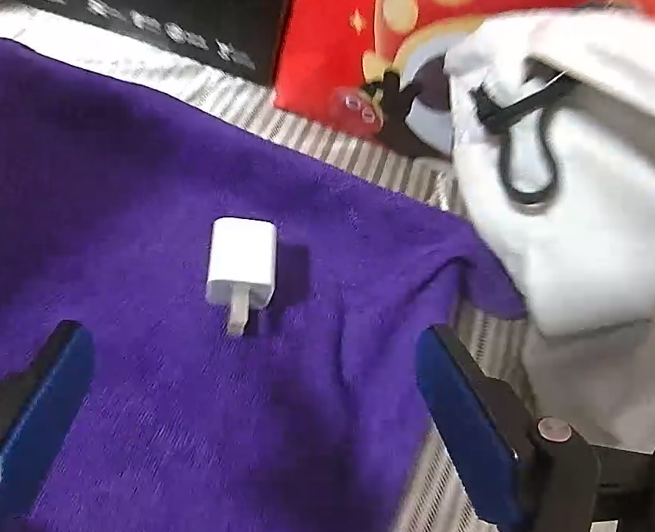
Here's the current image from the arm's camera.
How far is point (447, 133) to point (512, 477)? I need it in millimetres.
200 millimeters
Estimate how far from the lens point (505, 181) is. I need it in millimetres.
153 millimeters
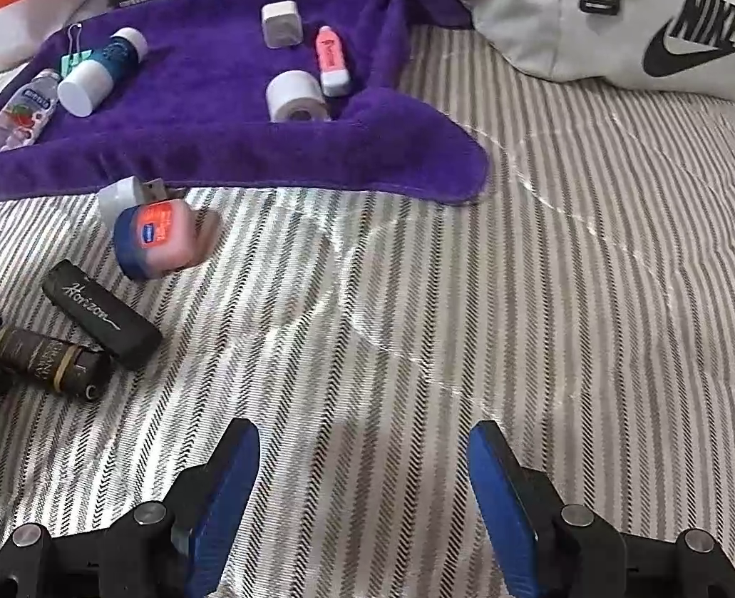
How far is point (705, 382) to point (234, 33)? I need it in millimetres.
380 millimeters
Estimate how far from the lens point (393, 317) is. I need it in millimetres.
167 millimeters
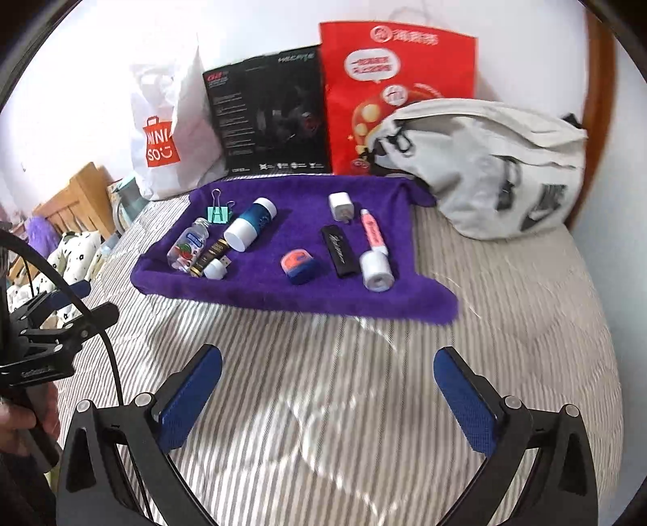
How far is point (183, 277) to point (417, 357)? I need it in millimetres.
261 millimeters
Estimate how far from the lens point (417, 357) is. I need it in millimetres.
210 millimeters
